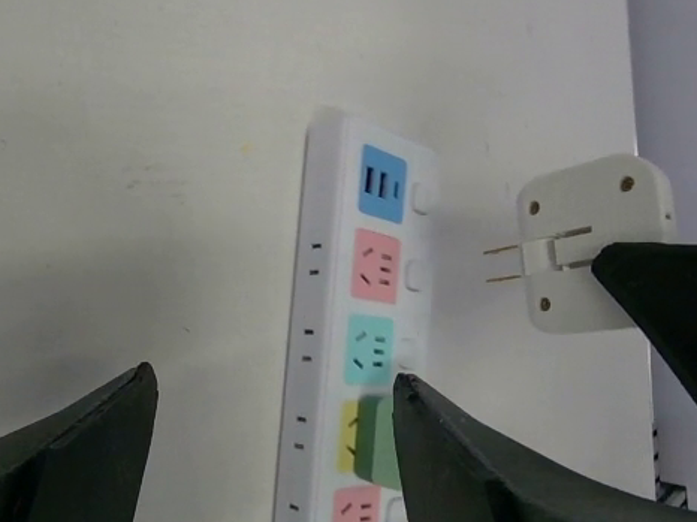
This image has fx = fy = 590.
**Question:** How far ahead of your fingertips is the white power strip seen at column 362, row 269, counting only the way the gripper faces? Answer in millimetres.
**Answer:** Approx. 116 mm

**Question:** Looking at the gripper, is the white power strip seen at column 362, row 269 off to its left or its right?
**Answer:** Right

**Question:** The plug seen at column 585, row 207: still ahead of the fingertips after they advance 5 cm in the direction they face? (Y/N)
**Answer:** Y

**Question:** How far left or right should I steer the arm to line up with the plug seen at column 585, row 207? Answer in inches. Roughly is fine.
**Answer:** Right by 4 in

